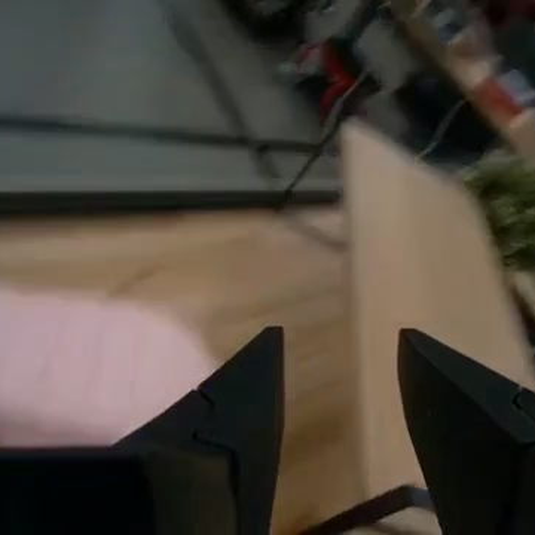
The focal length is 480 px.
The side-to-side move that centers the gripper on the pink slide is 18 centimeters left.
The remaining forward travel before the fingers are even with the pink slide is 14 centimeters.
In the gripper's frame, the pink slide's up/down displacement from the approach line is 9 centimeters down.
